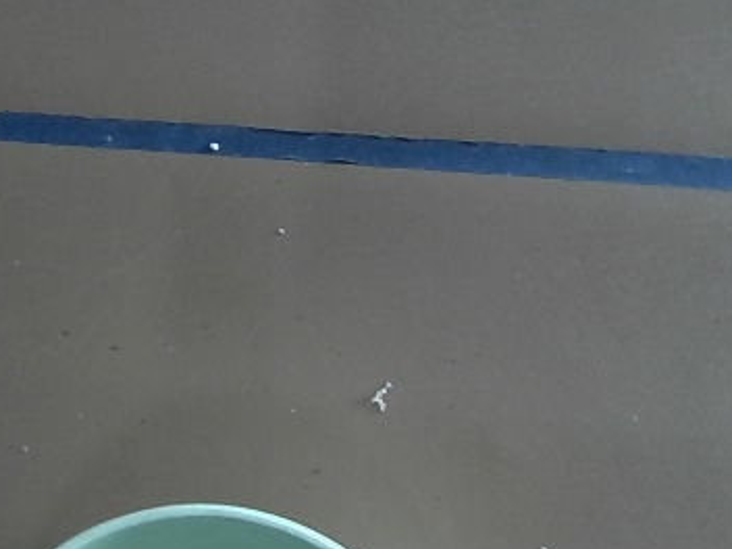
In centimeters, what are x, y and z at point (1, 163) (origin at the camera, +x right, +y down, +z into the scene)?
(-12.0, -3.6, 31.5)

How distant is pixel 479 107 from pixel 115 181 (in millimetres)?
118

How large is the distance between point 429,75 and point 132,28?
0.099m

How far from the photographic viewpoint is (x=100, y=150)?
1.026 feet

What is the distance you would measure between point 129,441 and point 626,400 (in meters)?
0.154

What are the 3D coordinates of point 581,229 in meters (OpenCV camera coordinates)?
(0.065, -0.013, 0.295)

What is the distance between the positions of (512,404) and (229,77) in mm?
137

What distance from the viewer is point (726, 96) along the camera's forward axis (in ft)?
0.972

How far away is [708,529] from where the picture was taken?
11.07 inches

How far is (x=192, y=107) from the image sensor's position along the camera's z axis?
0.312 meters

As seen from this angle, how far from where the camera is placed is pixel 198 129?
31.0cm

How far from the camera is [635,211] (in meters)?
0.295

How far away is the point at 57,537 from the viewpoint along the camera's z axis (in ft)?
0.978

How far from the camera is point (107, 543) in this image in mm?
249

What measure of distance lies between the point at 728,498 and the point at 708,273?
0.067m

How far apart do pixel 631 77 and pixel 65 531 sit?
226mm

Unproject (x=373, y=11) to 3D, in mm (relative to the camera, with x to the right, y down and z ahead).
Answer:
(2, -83, 310)

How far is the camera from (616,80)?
300 millimetres

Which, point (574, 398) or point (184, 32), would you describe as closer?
point (574, 398)
